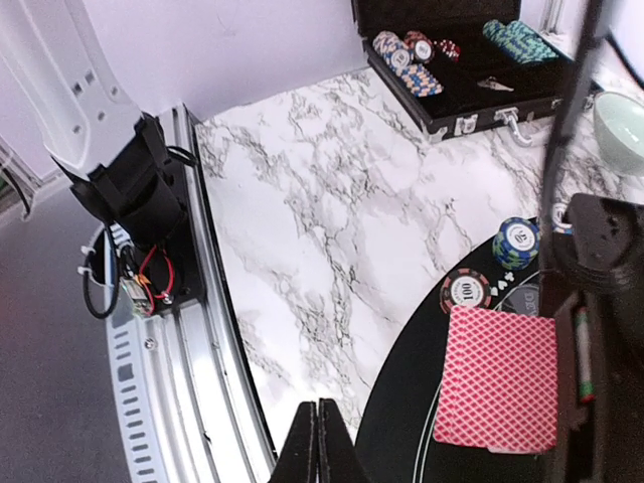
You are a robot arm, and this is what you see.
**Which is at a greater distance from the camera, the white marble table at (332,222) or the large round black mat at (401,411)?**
From the camera's viewpoint, the farther of the white marble table at (332,222) and the large round black mat at (401,411) is the white marble table.

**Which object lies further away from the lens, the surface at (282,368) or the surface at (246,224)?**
From the camera's viewpoint, the farther of the surface at (282,368) and the surface at (246,224) is the surface at (246,224).

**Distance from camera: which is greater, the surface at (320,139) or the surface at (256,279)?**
When the surface at (320,139) and the surface at (256,279) are compared by camera distance, the farther is the surface at (320,139).

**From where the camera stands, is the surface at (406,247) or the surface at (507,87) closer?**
Between the surface at (507,87) and the surface at (406,247), the nearer to the camera turns out to be the surface at (406,247).

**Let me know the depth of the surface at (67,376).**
The camera depth at the surface at (67,376) is 27.3 cm.

